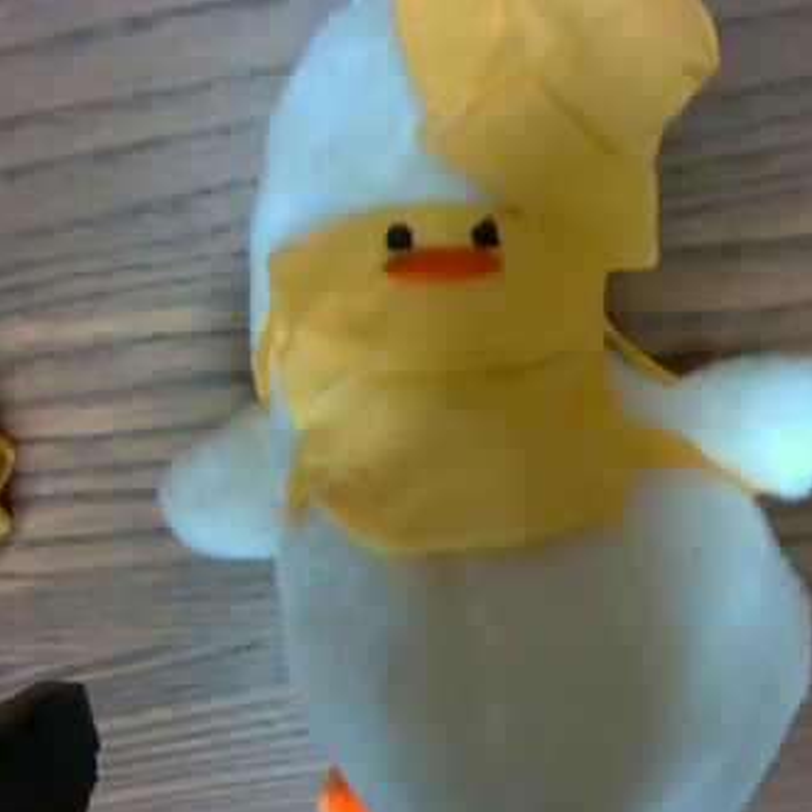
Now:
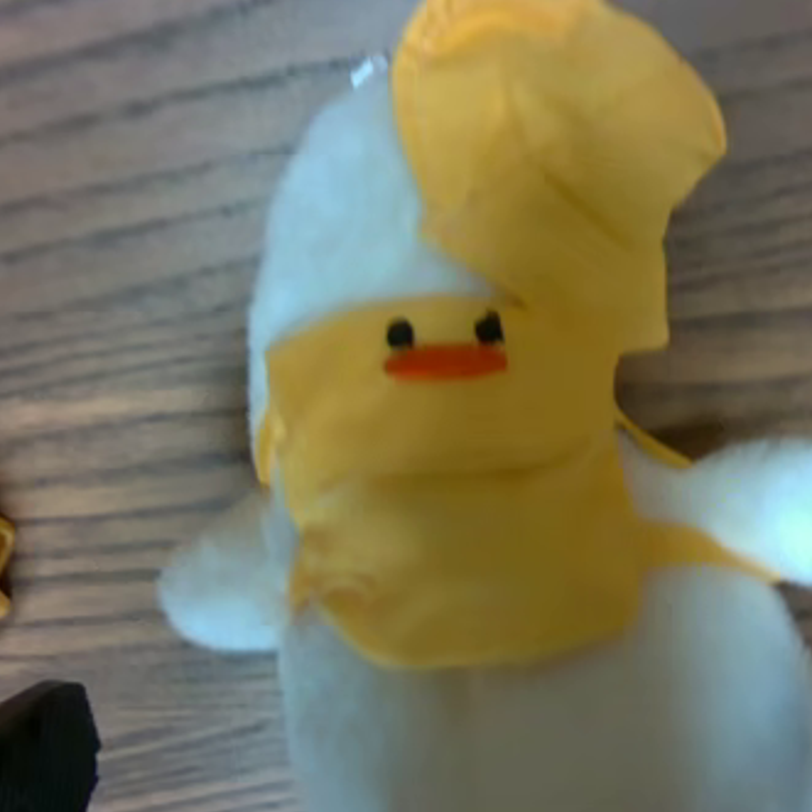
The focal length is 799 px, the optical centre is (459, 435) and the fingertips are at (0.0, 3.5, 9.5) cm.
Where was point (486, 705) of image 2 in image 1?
[479, 586]
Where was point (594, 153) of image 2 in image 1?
[591, 65]
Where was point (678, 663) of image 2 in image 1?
[661, 554]
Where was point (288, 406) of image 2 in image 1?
[289, 308]
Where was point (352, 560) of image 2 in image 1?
[349, 455]
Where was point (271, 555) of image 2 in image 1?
[269, 464]
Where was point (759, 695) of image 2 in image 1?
[737, 592]
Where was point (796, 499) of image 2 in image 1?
[777, 411]
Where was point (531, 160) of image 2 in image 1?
[529, 70]
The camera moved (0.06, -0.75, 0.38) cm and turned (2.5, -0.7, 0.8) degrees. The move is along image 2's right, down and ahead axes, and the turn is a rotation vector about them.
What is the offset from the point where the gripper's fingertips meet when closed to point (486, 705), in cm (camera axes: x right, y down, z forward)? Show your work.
Same point in image 1: (479, 586)
Lens distortion: small
Corrected for the turn = (479, 586) rotated by (-2.5, 0.7, -0.8) degrees = (491, 622)
Shift in y = 622 - 705 = -83 px
Pixels from centre = 622 - 435 = 187 px
Depth = (focal length · move down - pixels from centre · move ahead) / shift = (799 · (-0.75) - 187 · 0.38) / (-83) = (-599.25 - 71.06) / (-83) = -670.31 / (-83) = 8.1 cm
Right of the camera = (x - centre x) · depth / focal length = (486 - 459) · 8.1 / 799 = 0.3 cm
Down from the camera = (y - centre y) · depth / focal length = (705 - 435) · 8.1 / 799 = 2.7 cm
From the fingertips = (right, down, depth) - fingertips = (0.3, 2.7, 8.1) - (0.0, 3.5, 9.5) = (0.3, -0.8, -1.4) cm
Would closing now pinch that exact spot? maybe
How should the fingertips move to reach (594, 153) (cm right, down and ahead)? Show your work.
Same point in image 1: (591, 65)
Lens distortion: small
Corrected for the turn = (591, 65) rotated by (-2.5, 0.7, -0.8) degrees = (594, 104)
Shift in y = 104 - 153 = -49 px
Pixels from centre = 104 - 435 = -331 px
Depth = (focal length · move down - pixels from centre · move ahead) / shift = (799 · (-0.75) - (-331) · 0.38) / (-49) = (-599.25 - (-125.78)) / (-49) = -473.47 / (-49) = 9.7 cm
Right of the camera = (x - centre x) · depth / focal length = (594 - 459) · 9.7 / 799 = 1.6 cm
Down from the camera = (y - centre y) · depth / focal length = (153 - 435) · 9.7 / 799 = -3.4 cm
From the fingertips = (right, down, depth) - fingertips = (1.6, -3.4, 9.7) - (0.0, 3.5, 9.5) = (1.6, -6.9, 0.2) cm
Would closing now pinch that exact spot? no
